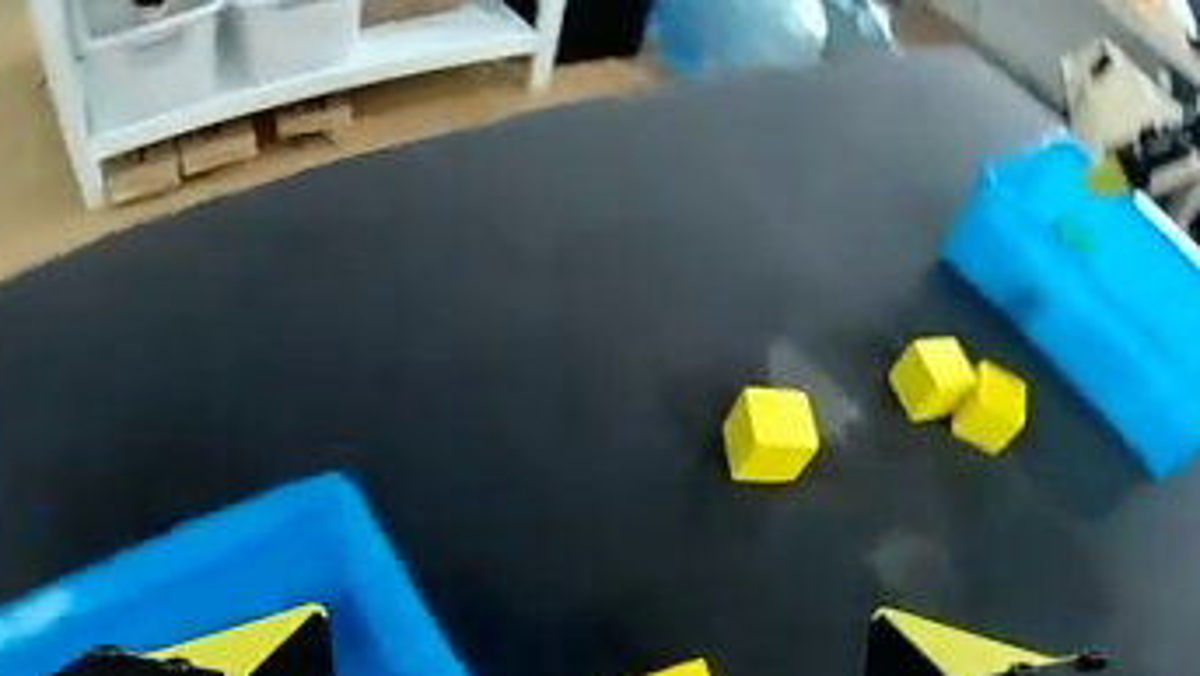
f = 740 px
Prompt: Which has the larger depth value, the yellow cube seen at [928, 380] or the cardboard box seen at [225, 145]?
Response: The cardboard box

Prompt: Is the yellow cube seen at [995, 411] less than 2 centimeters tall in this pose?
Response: No

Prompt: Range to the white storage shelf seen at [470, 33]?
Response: 158.0 centimeters

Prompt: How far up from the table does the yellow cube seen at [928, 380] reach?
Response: 3.0 centimeters

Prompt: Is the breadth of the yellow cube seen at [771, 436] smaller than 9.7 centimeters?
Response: Yes

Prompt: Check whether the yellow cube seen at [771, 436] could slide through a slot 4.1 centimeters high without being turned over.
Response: Yes

